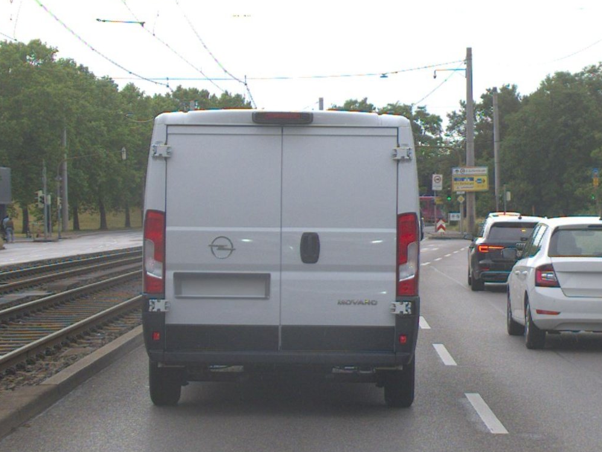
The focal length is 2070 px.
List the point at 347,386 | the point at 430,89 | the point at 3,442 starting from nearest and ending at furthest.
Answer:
the point at 3,442, the point at 430,89, the point at 347,386

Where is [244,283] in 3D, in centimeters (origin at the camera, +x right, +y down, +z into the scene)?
(-39, 39, 1425)

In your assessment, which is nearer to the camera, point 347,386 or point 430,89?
point 430,89

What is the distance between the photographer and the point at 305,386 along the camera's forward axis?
15162mm

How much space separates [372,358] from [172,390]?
152cm

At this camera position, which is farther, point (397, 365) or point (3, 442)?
point (397, 365)

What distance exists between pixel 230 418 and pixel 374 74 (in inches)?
103

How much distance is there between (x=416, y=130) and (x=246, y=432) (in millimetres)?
2379

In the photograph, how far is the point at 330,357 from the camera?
14334mm

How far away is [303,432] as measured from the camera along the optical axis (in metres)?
13.9

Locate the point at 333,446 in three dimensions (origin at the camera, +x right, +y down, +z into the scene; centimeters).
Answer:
(20, 139, 1317)

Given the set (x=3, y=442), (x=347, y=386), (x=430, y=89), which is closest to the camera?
(x=3, y=442)

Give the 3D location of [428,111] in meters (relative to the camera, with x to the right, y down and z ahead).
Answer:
(0.89, -0.79, 14.40)

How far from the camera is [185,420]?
14550 millimetres

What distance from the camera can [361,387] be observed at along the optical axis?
1520 cm

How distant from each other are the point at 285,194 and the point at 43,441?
2429mm

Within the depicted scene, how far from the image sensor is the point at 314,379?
14287 millimetres

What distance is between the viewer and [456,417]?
588 inches

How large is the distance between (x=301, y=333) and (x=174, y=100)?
1819mm

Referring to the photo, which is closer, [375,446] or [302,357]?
[375,446]

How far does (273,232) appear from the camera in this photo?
46.9 ft

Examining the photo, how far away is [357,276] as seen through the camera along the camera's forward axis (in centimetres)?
1430

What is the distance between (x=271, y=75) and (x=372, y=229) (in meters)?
1.26
